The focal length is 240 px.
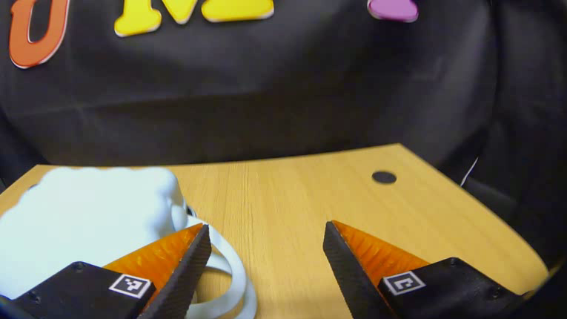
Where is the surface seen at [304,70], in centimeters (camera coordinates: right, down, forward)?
(4.4, -20.3, 44.2)

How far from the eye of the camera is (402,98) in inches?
19.79

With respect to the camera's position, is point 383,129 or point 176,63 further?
point 383,129

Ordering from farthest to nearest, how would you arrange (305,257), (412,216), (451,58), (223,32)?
(451,58) > (223,32) > (412,216) > (305,257)

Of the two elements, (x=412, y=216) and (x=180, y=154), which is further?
(x=180, y=154)

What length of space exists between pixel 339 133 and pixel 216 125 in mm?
279

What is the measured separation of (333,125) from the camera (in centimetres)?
52.1

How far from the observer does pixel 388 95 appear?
49.6cm

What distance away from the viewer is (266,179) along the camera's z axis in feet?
1.481

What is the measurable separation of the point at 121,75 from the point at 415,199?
634 mm

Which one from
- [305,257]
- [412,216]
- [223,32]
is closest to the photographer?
[305,257]

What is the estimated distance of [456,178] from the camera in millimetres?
627

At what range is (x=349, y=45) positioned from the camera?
425 millimetres

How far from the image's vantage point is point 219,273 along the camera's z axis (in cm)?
24.9

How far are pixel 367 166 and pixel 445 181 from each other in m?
0.173

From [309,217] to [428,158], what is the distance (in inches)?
18.47

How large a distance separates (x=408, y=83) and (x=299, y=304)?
0.548 m

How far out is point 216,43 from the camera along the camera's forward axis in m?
0.387

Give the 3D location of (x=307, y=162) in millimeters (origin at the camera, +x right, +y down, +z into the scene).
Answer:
(51, 9, 500)

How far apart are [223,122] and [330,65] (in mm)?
264

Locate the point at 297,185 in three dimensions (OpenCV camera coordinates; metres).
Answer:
(0.026, 0.055, 0.425)

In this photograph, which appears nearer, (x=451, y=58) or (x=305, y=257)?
(x=305, y=257)

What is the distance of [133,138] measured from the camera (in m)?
0.461
